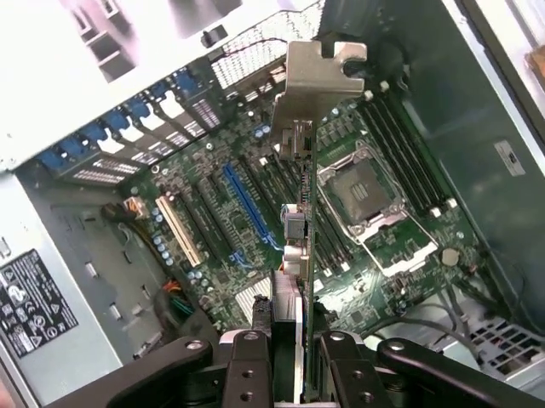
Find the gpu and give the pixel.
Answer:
(308, 102)

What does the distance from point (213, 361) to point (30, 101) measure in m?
0.452

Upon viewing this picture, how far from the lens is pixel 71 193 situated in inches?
11.52

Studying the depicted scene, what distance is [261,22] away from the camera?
0.759 ft

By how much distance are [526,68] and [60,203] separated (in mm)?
511

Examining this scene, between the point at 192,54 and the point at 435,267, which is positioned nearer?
the point at 192,54

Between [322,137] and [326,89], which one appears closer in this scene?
[326,89]

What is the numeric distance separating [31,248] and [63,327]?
0.201ft

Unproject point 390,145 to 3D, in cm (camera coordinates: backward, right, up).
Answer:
(-37.3, 13.2, 7.0)

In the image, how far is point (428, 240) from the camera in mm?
375

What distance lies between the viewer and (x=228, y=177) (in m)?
0.371

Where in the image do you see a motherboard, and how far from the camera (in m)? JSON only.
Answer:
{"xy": [213, 212], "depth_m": 0.381}

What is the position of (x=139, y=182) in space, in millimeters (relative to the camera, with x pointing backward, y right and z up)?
(-384, -152, 30)

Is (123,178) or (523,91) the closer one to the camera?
(523,91)

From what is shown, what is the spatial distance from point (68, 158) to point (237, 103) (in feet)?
0.586

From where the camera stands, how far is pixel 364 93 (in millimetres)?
361

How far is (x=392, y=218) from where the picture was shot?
0.367 metres

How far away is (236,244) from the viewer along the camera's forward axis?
38.0 centimetres

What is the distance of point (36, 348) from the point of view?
23.7cm
